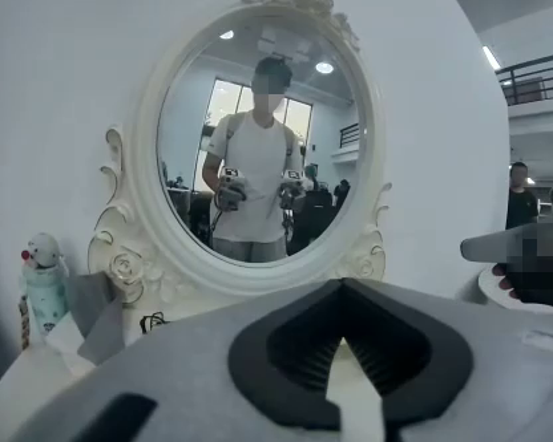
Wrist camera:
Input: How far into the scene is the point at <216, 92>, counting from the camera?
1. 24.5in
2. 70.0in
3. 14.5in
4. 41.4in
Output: 3.
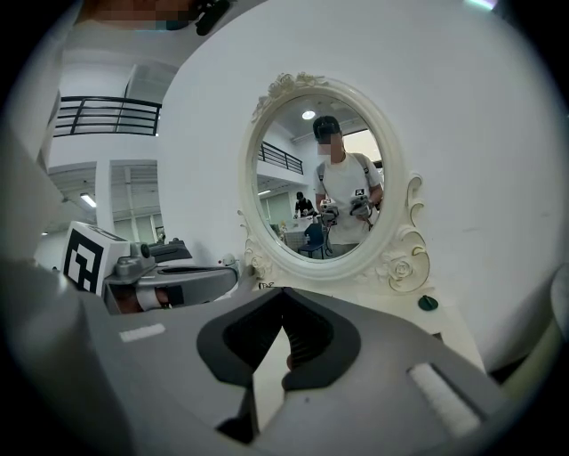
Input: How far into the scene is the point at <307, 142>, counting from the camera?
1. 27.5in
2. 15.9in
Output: 2.
